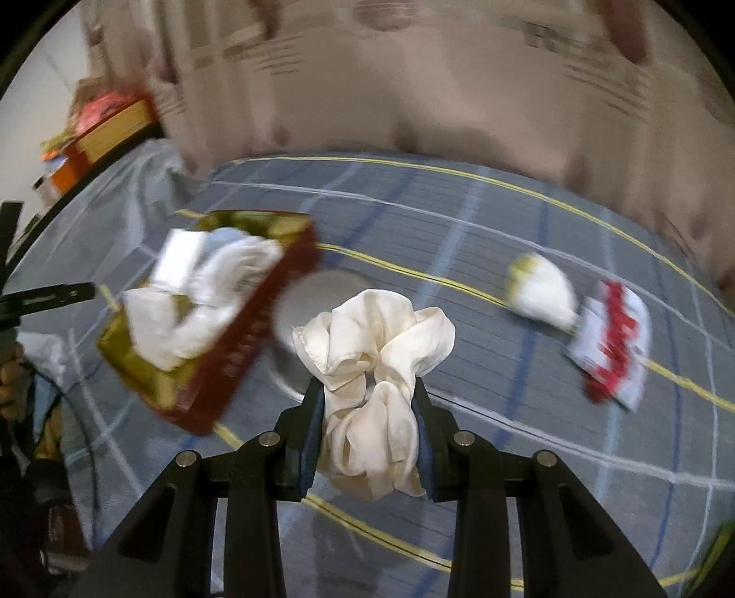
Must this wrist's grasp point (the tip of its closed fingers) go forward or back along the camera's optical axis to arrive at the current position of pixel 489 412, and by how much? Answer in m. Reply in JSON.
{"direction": "forward", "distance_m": 0.054}

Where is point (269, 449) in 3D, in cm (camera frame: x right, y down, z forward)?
(-2.6, 3.8, 6.8)

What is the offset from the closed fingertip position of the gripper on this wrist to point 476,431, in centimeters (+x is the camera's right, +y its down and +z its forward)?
(7.6, 4.7, 4.7)

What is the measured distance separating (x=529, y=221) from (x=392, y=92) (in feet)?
0.900

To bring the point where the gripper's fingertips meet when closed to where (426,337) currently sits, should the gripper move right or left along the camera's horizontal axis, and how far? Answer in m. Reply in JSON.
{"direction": "right", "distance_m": 0.023}

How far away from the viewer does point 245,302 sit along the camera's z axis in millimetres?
210

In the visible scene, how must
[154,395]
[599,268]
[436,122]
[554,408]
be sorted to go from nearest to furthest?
[554,408], [154,395], [599,268], [436,122]

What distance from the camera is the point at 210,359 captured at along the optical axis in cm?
18.3

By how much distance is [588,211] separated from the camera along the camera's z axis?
0.302 meters

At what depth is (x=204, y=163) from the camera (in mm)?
548

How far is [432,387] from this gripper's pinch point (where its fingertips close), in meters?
0.090

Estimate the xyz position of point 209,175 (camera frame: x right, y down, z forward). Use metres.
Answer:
(-0.391, -0.342, 0.571)

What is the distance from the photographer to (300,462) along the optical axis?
66mm

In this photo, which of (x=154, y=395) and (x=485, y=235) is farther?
(x=485, y=235)

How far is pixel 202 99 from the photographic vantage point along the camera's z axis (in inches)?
16.50

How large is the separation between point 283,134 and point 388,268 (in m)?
0.447

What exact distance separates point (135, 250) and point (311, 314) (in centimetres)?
46.1

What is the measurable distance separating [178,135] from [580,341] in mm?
834

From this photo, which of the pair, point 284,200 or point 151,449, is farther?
point 284,200

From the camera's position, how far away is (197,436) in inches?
7.43

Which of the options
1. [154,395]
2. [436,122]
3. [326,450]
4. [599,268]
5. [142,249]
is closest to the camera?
[326,450]

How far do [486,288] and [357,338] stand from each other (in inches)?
7.62

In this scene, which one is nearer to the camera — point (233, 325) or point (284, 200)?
point (233, 325)

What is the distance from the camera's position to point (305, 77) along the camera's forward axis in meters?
0.359

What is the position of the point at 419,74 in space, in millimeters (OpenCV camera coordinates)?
(76, -338, 293)

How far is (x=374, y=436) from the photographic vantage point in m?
0.084

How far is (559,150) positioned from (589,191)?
79mm
